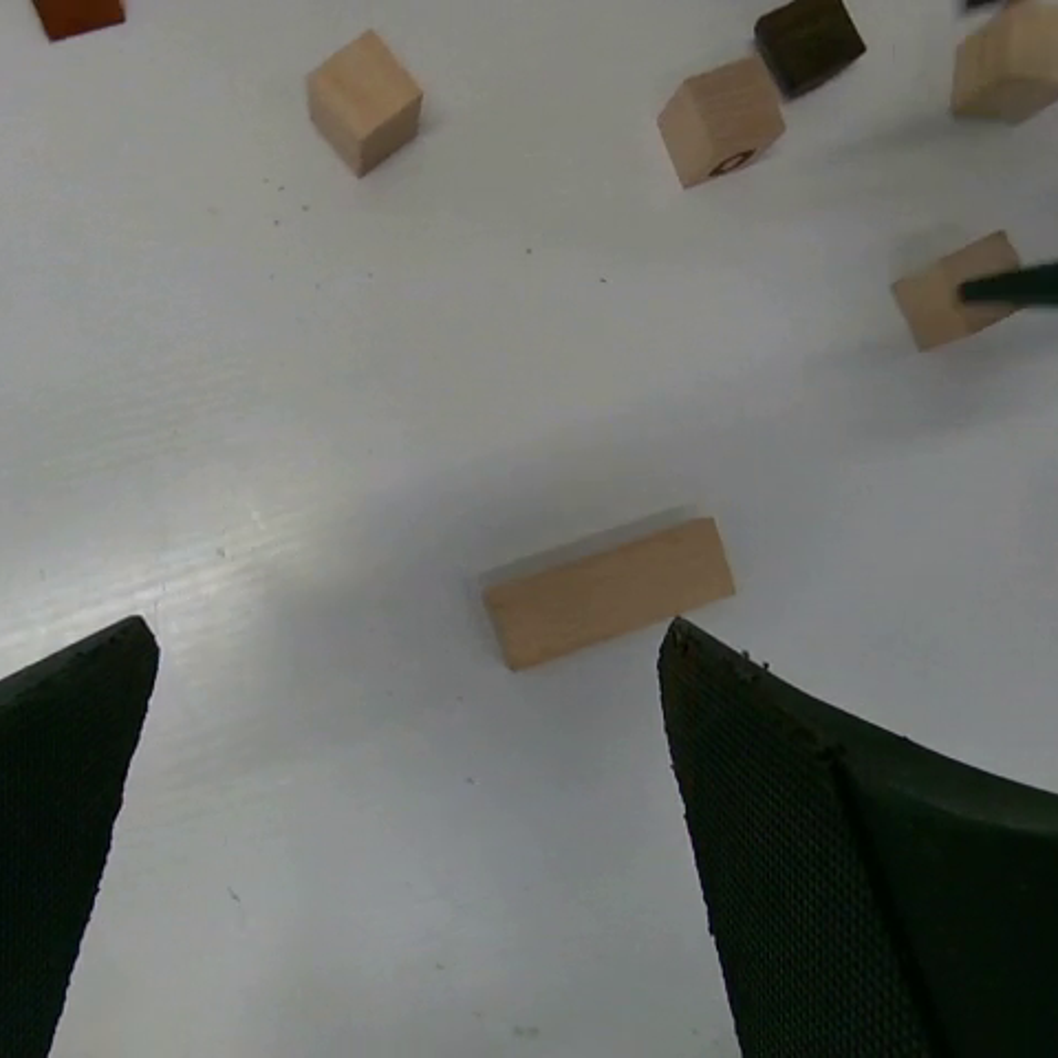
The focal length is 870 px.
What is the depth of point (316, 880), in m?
0.318
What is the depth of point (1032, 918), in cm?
5.6
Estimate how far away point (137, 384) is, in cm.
31.5
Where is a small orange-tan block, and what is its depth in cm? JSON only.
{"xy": [364, 98], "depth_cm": 29.5}
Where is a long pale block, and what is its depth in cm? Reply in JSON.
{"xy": [591, 600], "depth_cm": 31.5}
